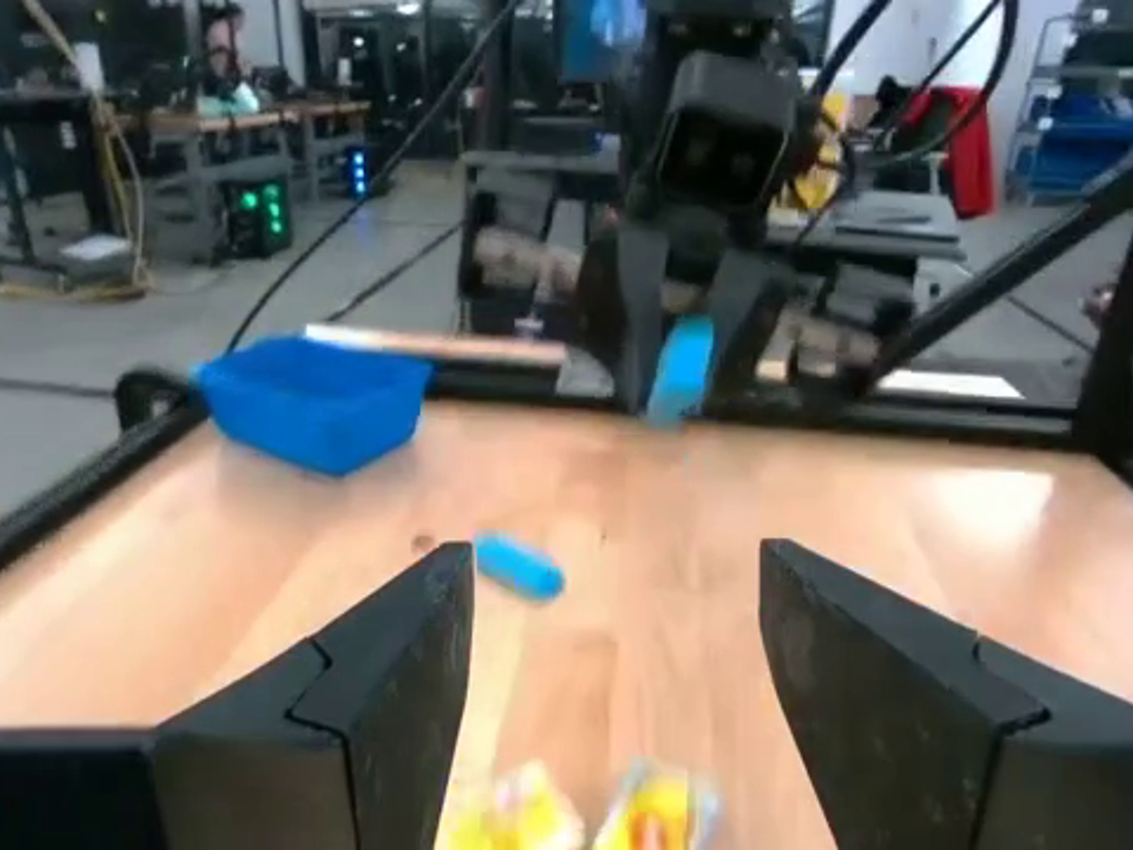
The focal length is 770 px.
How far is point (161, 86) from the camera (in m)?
4.195
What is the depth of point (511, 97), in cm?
122.5
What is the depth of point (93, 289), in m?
3.872
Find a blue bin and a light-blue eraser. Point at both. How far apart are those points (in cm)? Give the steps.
Blue bin: at (326, 423), depth ≈ 50.0 cm
Light-blue eraser: at (515, 565), depth ≈ 43.0 cm
Offset in the image plane ≈ 14.9 cm
Depth offset = 50.0 - 43.0 = 7.0 cm
Total distance = √(offset in the image plane² + depth offset²) = √(14.9² + 7.0²) = 16.5 cm
